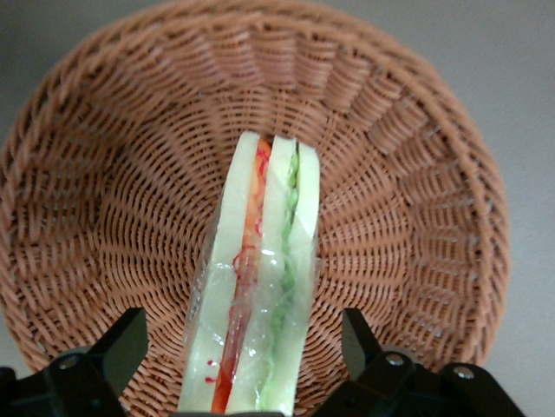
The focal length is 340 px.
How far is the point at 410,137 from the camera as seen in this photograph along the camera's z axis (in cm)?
18.7

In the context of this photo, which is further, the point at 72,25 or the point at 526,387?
the point at 526,387

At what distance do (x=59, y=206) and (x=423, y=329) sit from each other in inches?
9.58

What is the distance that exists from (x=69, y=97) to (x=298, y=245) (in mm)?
141

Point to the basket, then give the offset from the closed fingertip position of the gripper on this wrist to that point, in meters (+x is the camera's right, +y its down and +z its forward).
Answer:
[105, 191], offset (-0.106, -0.067, 0.062)

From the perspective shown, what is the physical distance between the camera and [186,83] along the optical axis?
0.20m

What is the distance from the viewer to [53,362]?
0.10 metres

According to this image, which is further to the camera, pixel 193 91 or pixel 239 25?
pixel 193 91

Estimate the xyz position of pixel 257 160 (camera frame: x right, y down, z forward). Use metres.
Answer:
(-0.012, -0.028, 0.177)

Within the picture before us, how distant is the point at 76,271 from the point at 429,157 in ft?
0.78

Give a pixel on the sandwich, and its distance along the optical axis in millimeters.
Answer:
(257, 287), 155 millimeters

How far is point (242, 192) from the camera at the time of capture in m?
0.17

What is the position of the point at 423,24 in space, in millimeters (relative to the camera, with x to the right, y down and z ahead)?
(90, -118, 209)

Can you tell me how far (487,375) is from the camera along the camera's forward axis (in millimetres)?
99

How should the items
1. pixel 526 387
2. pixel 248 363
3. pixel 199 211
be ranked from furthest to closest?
pixel 526 387, pixel 199 211, pixel 248 363

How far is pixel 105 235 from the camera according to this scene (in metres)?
0.23

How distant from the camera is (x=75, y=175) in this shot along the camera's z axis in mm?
206

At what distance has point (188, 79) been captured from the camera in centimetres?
19.4

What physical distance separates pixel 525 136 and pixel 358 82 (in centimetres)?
12.7
